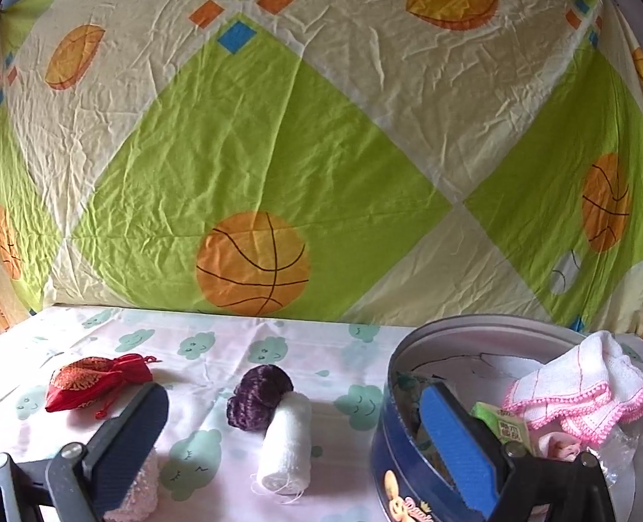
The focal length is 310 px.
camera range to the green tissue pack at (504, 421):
16.5cm
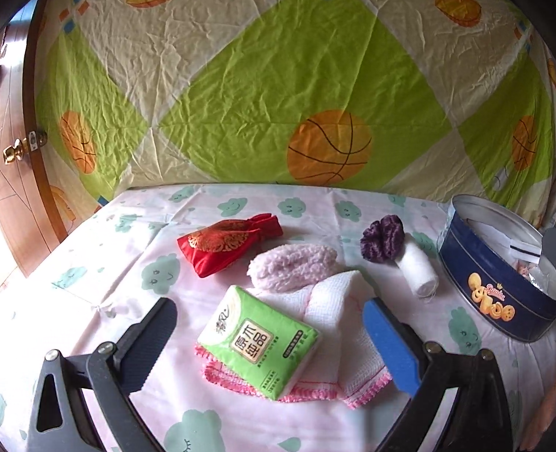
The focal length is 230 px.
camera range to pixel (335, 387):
11.0cm
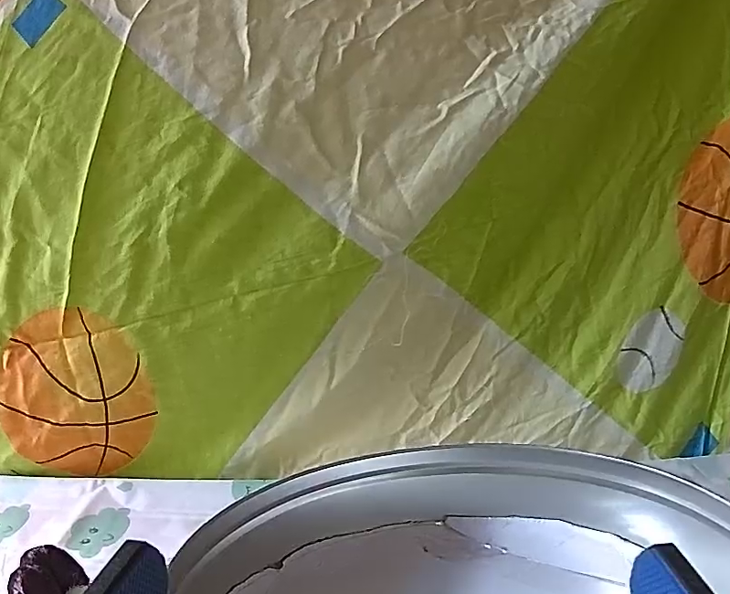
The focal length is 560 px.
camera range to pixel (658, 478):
26.0cm
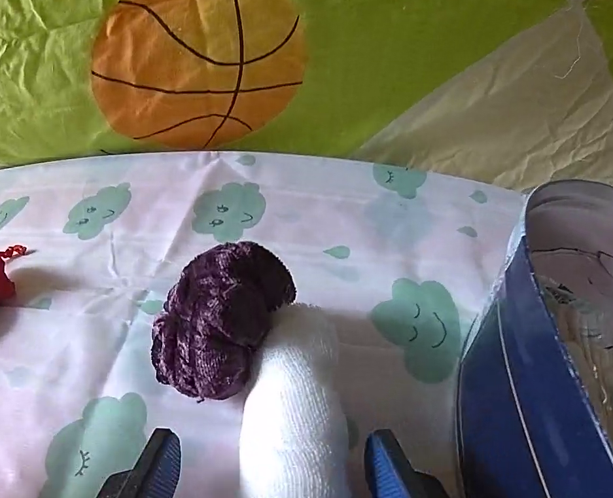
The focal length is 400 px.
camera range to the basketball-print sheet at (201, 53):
23.5cm
